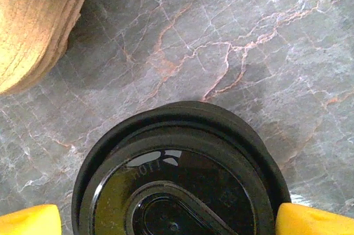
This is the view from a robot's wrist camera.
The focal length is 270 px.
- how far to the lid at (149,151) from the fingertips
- 2.3 cm
